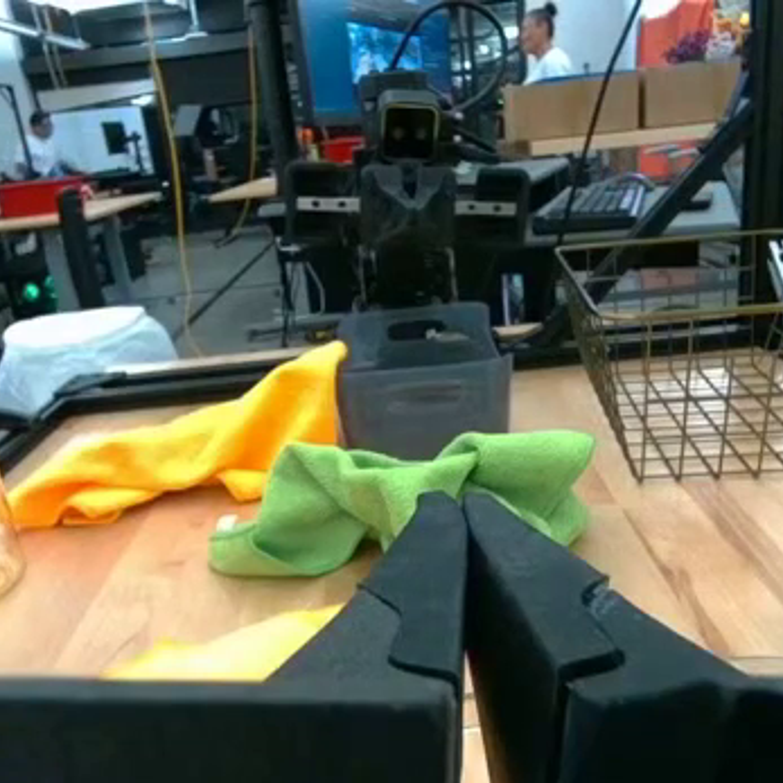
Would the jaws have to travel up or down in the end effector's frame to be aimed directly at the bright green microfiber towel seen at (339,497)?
down
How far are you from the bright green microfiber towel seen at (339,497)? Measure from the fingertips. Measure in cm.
30.9 centimetres
